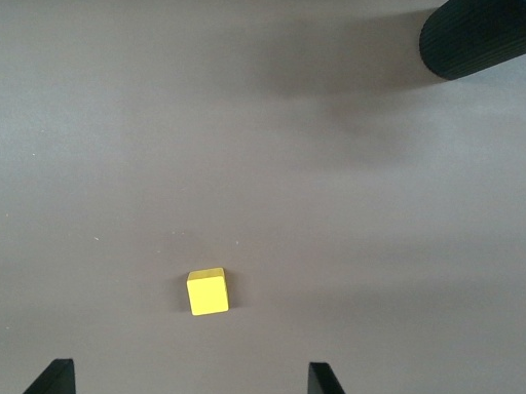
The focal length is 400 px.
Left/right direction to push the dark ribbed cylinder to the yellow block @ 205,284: left.
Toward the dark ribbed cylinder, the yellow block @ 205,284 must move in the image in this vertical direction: up.
